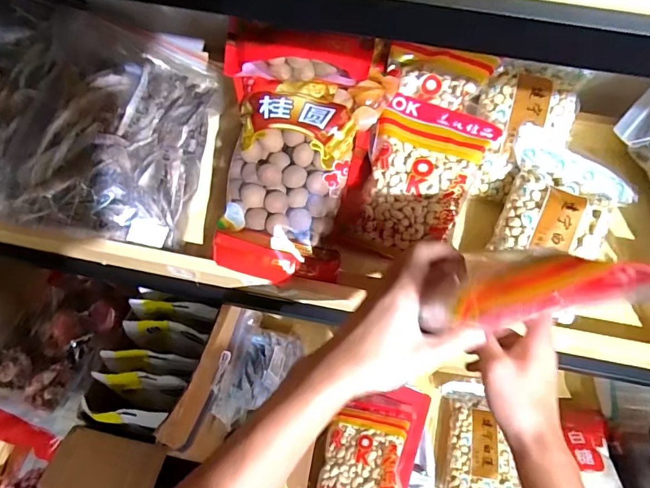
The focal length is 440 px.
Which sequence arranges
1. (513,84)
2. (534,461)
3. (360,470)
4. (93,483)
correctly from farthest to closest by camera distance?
(360,470) → (93,483) → (513,84) → (534,461)

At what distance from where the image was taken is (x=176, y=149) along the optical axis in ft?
1.758

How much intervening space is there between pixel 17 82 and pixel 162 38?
19.6cm

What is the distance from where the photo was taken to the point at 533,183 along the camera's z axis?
1.701 feet

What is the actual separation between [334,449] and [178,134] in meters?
0.557

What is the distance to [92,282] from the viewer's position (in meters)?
0.772

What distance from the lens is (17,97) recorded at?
511 mm

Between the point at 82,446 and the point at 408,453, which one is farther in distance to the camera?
the point at 408,453

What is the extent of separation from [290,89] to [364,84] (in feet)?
0.287

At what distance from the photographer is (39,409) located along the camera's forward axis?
662 mm

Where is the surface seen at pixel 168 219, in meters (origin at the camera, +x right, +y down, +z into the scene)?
(-0.189, -0.029, 0.527)

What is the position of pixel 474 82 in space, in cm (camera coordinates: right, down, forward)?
(19.5, -21.1, 56.8)

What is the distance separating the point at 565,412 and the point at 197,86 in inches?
33.25

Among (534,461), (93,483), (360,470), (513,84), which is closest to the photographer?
(534,461)

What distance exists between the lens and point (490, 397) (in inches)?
14.56

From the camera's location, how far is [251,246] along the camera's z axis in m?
0.497

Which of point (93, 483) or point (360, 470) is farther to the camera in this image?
point (360, 470)

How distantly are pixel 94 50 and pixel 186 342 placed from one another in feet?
1.405

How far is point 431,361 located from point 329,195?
22.1cm

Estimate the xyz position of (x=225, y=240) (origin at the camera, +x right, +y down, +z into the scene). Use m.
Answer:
(-0.115, -0.004, 0.504)

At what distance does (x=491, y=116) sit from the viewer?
55.7 centimetres

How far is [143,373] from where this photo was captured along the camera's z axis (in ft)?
2.006
